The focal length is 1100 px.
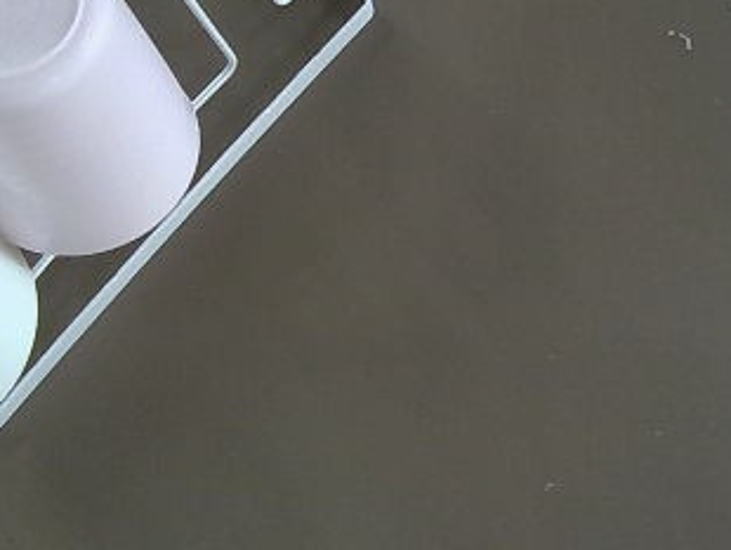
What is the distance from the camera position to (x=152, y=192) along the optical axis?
13.26 inches

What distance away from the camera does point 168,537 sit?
0.422 metres

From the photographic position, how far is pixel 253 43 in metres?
0.446

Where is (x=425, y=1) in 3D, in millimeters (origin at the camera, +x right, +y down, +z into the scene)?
(25, -112, 444)

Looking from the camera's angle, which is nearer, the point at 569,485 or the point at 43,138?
the point at 43,138

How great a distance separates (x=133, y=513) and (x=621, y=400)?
0.189m

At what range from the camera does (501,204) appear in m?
0.430

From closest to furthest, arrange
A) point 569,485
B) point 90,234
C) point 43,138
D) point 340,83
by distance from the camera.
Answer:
point 43,138 < point 90,234 < point 569,485 < point 340,83

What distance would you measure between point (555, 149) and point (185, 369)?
168 mm

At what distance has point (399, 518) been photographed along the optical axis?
416 millimetres

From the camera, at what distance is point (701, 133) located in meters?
0.428

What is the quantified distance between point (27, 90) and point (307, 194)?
0.547 feet

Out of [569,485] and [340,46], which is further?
[340,46]

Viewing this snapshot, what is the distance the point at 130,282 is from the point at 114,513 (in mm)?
87

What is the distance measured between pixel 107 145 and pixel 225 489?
16.5 centimetres

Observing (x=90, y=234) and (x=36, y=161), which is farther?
(x=90, y=234)

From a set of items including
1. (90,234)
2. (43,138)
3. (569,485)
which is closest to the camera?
(43,138)

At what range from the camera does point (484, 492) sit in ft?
1.362

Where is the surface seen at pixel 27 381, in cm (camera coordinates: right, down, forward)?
(-12.7, 4.0, 42.8)

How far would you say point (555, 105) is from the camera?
43.4 cm

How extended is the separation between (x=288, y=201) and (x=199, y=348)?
66 millimetres

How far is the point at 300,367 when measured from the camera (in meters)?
0.427

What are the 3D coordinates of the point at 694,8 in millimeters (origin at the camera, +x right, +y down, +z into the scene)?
(134, -109, 435)
